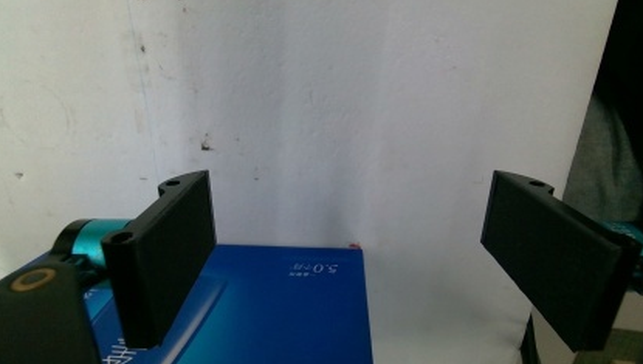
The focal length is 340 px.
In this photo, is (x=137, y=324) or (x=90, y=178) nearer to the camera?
(x=137, y=324)

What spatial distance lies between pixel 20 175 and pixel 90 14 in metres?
0.142

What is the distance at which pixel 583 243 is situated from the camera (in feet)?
0.229

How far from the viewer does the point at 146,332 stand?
0.229ft

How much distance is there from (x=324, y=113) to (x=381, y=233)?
0.335 ft

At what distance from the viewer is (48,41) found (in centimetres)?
22.4

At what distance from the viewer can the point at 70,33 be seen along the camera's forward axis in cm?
22.2

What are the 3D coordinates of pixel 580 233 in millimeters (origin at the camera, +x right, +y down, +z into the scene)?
(54, 11, 70)

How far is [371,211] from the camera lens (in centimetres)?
25.6

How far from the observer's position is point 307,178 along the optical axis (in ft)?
0.817

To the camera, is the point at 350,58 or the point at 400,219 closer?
the point at 350,58

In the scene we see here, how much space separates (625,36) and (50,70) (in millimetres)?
464

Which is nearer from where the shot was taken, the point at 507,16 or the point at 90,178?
the point at 507,16

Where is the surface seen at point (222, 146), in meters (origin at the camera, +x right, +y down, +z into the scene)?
(-0.072, -0.026, 0.244)

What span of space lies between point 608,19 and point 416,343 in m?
0.275

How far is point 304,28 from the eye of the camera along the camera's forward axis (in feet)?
0.701

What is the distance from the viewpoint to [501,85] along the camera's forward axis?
22.0 cm

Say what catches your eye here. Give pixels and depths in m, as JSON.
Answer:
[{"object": "carton", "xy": [285, 313], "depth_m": 0.197}]
